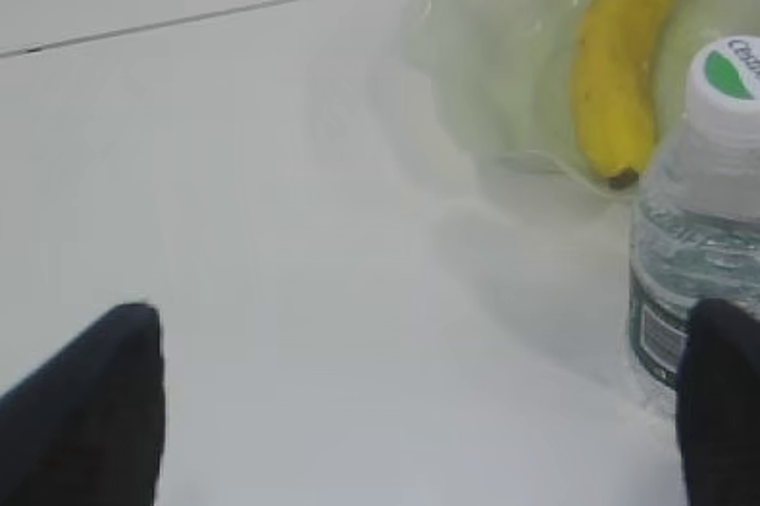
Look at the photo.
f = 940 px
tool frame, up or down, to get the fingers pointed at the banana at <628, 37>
In the tool frame, the vertical direction toward the banana at <628, 37> is down.
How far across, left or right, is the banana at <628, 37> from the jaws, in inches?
4.4 in to the right or so.
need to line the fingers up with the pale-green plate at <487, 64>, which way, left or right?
For the pale-green plate at <487, 64>, it's right.
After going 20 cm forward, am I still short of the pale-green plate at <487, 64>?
Yes
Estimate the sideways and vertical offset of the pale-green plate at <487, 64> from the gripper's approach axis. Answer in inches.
Move 1.7 in to the right and 3.4 in down.
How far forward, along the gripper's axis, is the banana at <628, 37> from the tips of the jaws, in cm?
36.6 cm from the fingertips.
